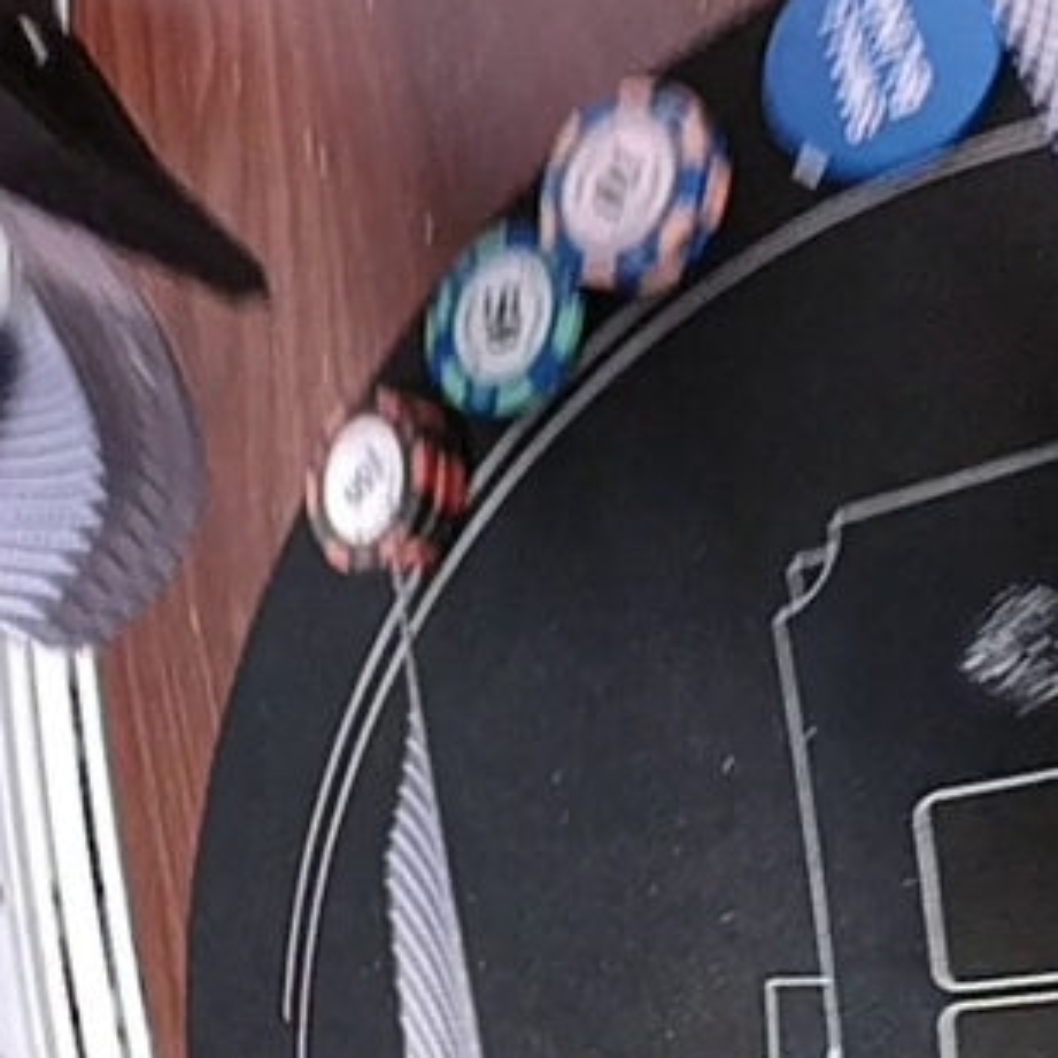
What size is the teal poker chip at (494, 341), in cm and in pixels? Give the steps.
True span ≈ 3.9 cm
Edges: (448, 403), (556, 259)
Apparent span = √((556 − 448)² + (403 − 259)²) = 180 px
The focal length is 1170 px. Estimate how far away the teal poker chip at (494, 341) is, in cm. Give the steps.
Distance = focal length × true span / apparent span = 1170 × 3.9 / 180 = 25.4 cm
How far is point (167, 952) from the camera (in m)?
0.319
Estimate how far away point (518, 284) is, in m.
0.244
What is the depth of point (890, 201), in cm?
19.5
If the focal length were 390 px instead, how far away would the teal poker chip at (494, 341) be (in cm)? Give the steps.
Distance = focal length × true span / apparent span = 390 × 3.9 / 180 = 8.4 cm
